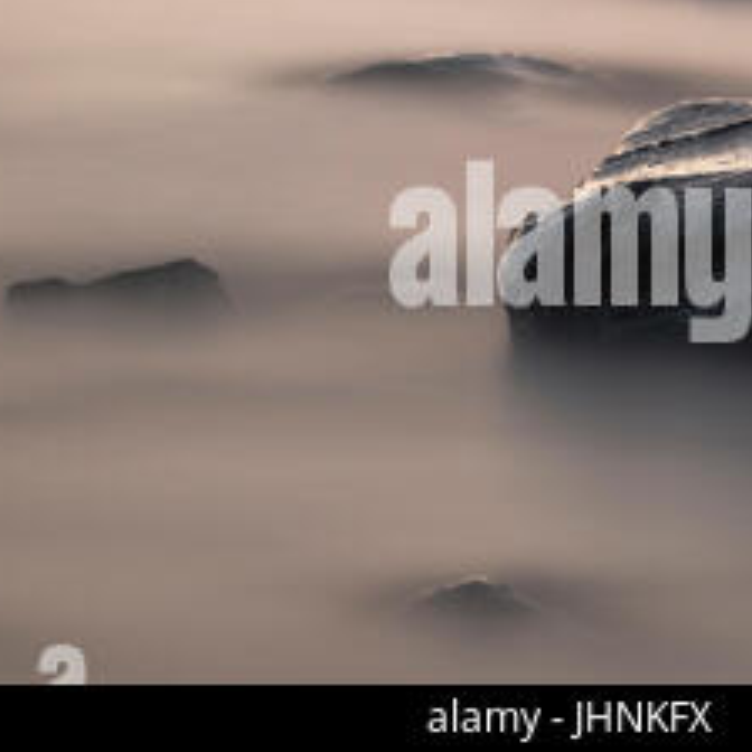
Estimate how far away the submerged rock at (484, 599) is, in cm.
456.2
